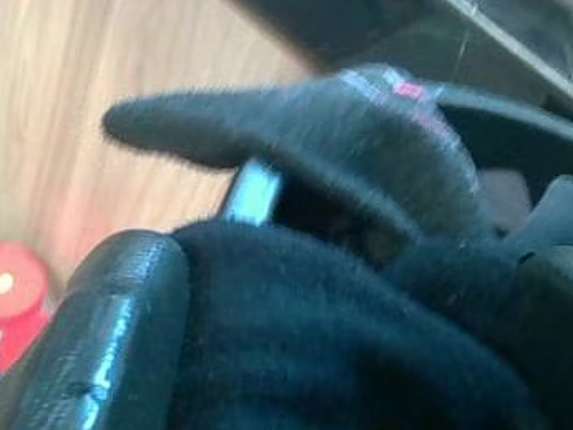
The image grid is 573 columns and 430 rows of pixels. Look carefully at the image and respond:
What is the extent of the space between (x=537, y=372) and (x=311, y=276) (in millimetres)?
33

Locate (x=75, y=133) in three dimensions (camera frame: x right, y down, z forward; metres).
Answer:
(-0.238, -0.091, 0.756)

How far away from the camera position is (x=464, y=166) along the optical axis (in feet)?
0.490

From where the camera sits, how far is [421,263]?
0.357ft

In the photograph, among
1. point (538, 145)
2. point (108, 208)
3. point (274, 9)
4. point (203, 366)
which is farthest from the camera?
point (108, 208)

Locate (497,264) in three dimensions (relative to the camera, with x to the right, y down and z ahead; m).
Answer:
(0.033, 0.008, 0.104)

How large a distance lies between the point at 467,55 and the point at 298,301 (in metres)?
0.376

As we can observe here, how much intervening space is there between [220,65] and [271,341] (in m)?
0.508

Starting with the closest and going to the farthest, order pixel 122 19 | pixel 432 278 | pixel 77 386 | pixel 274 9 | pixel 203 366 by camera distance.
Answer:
pixel 77 386, pixel 203 366, pixel 432 278, pixel 274 9, pixel 122 19

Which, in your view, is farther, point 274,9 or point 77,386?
point 274,9

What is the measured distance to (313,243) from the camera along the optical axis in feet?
0.331

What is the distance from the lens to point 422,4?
43.7 cm

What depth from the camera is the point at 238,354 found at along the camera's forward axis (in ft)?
0.280

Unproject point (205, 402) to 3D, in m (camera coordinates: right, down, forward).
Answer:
(-0.010, 0.022, 0.080)

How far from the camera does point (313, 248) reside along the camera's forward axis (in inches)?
3.92

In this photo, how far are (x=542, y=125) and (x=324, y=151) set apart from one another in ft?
0.554

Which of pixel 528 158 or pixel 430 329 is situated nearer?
pixel 430 329

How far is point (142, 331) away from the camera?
7.4cm

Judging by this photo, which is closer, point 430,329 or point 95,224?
point 430,329

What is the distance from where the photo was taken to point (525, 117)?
0.274 metres

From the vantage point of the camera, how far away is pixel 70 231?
85.2 cm

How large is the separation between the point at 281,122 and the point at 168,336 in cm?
6.5
